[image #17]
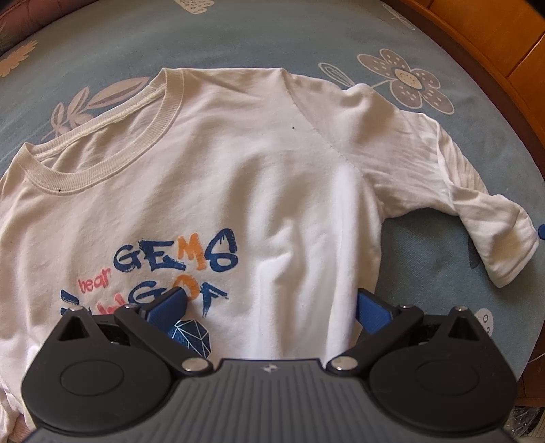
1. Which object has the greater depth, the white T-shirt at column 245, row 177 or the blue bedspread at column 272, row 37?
The blue bedspread.
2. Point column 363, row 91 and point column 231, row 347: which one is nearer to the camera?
Point column 231, row 347.
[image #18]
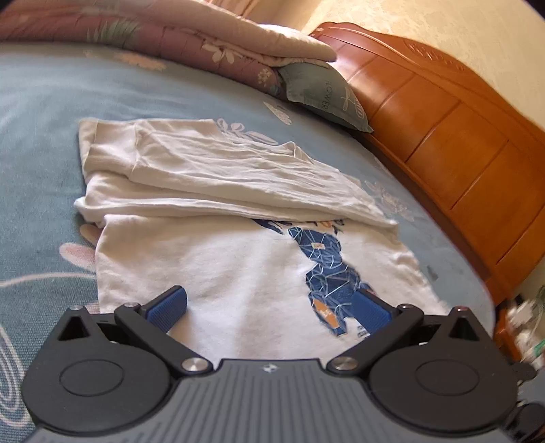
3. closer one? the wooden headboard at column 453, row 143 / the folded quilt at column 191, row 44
The folded quilt.
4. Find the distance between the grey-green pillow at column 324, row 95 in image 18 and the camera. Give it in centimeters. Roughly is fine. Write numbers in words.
Seventy-nine centimetres.
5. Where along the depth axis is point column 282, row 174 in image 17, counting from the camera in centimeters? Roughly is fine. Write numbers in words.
Seventeen centimetres.
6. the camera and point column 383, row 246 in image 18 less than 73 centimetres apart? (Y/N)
Y.
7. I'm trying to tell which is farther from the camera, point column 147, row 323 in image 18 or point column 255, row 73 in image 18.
Point column 255, row 73 in image 18.
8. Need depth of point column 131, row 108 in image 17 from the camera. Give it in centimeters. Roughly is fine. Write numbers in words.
Eighteen centimetres.
